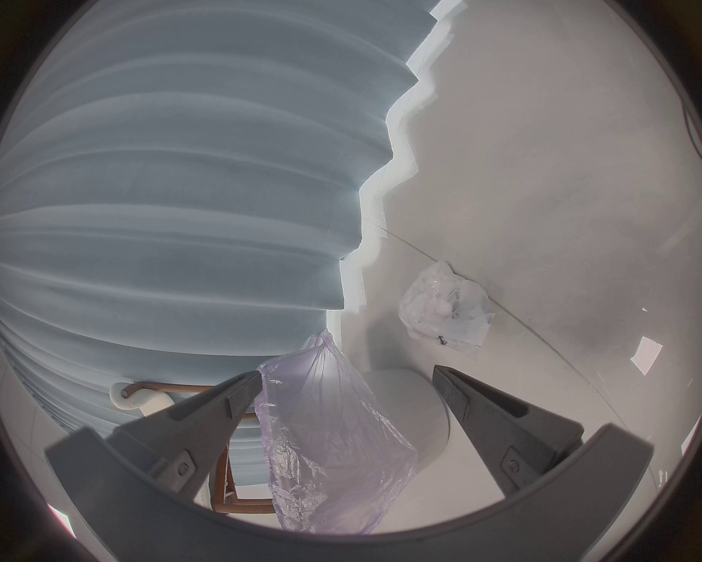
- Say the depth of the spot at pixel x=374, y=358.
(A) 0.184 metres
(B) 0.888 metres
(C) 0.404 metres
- C
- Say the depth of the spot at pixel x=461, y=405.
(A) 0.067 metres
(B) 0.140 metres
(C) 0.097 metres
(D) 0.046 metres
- A
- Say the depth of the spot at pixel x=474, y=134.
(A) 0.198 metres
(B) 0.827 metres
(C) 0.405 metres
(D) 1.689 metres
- A
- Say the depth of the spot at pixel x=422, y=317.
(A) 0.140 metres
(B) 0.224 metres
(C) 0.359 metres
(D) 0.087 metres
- B
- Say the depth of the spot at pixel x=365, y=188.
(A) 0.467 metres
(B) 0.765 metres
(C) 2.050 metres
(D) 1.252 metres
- A
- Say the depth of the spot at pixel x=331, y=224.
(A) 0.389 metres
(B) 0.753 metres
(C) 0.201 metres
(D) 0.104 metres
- A
